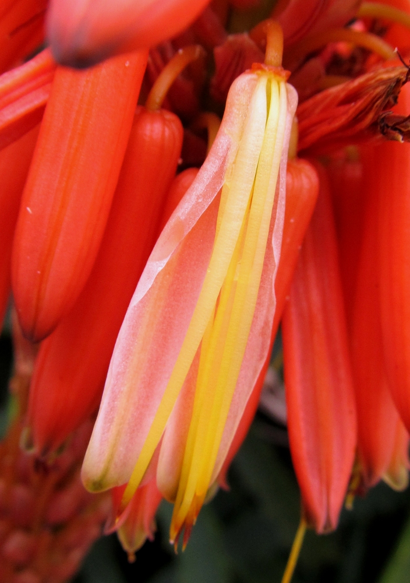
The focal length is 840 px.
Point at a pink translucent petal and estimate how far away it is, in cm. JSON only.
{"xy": [161, 312], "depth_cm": 5.7}
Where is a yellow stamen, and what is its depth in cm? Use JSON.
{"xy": [233, 324], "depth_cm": 5.7}
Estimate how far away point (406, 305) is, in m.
0.062
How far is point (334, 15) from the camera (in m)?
0.067
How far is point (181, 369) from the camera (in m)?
0.056
